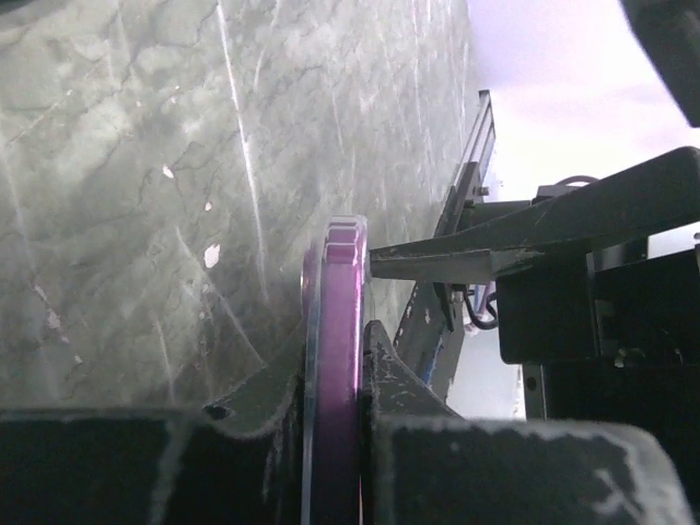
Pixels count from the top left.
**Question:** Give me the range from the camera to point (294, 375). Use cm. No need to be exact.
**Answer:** 9 centimeters.

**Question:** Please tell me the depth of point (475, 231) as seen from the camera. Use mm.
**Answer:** 170 millimeters from the camera.

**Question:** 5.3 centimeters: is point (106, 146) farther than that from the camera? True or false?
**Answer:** true

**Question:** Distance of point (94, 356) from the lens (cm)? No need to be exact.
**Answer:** Approximately 11 centimeters.

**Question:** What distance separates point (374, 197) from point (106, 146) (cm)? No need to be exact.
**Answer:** It's about 17 centimeters.

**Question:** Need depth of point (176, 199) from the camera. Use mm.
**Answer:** Roughly 136 millimeters.

